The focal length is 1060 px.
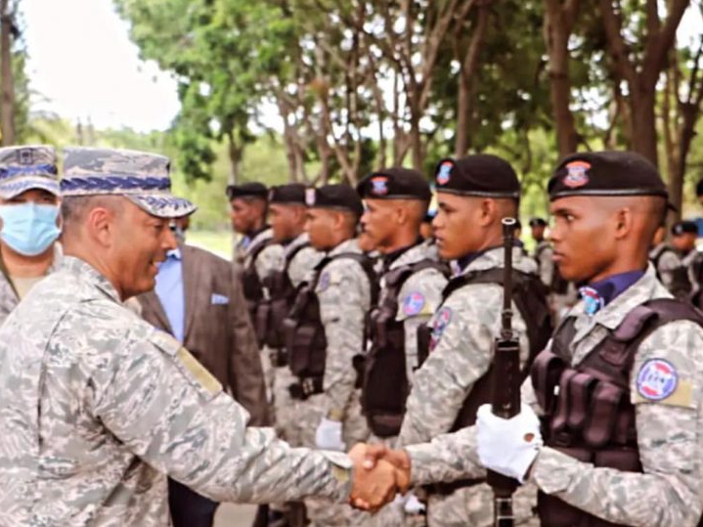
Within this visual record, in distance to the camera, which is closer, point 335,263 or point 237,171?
point 335,263

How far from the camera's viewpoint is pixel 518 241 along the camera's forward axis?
4.37 m

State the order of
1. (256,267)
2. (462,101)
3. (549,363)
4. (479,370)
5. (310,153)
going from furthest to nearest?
1. (310,153)
2. (462,101)
3. (256,267)
4. (479,370)
5. (549,363)

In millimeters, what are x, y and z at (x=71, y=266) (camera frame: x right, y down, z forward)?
(-737, 8, 2785)

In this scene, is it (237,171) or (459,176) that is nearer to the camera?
(459,176)

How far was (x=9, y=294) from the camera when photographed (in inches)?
153

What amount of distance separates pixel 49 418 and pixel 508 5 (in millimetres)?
13921

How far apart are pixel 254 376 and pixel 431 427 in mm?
1215

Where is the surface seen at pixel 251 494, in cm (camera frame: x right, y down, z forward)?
(-26, 60, 273)

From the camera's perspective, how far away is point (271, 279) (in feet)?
26.4

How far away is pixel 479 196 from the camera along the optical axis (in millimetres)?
4185

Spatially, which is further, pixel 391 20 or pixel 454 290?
pixel 391 20

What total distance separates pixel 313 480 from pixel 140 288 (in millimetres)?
706

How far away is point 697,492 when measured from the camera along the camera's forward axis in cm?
277

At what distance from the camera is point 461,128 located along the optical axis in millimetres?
14534

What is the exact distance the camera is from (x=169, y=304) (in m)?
4.56

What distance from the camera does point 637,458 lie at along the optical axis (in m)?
2.87

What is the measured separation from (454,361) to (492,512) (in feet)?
1.98

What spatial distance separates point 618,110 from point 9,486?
56.1 feet

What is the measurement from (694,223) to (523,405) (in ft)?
38.9

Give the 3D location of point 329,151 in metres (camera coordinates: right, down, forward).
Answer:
(-0.46, -2.28, 21.44)

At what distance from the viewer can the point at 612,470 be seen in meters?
2.83

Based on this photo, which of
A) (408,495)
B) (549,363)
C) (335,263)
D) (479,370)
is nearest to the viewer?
(549,363)
